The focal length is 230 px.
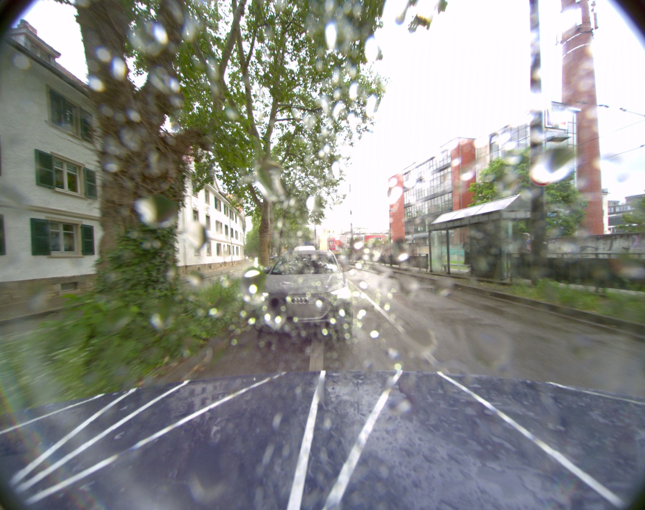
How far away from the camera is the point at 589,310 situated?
16.1 ft

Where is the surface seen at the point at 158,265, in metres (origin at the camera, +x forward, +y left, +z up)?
(3.62, 2.65, -0.13)

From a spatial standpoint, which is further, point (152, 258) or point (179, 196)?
point (179, 196)

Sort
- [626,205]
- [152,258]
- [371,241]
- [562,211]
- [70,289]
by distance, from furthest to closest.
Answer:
[371,241]
[626,205]
[562,211]
[70,289]
[152,258]

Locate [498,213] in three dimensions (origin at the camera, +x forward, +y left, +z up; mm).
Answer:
(8159, -6289, 1570)

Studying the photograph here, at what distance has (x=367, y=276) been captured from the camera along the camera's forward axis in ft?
49.2

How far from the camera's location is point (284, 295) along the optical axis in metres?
3.83

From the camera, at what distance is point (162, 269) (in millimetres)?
3634

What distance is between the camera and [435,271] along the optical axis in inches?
477

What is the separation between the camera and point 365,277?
1458 centimetres

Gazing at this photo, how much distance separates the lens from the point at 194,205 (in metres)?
22.4

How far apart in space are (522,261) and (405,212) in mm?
39715

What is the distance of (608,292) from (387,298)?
5.35 m

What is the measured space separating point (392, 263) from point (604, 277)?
39.3 feet

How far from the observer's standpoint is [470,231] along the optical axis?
9.47 m

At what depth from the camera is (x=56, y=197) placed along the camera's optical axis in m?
10.2

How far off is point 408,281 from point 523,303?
5.83 meters

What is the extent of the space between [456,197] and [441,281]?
2954 cm

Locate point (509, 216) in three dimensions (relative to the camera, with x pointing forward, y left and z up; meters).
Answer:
(8.14, -6.69, 1.47)

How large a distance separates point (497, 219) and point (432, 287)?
3.57 m

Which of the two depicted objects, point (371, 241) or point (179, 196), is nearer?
point (179, 196)

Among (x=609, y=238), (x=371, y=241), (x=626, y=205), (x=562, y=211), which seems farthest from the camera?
(x=371, y=241)

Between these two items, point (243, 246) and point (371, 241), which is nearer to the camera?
point (243, 246)
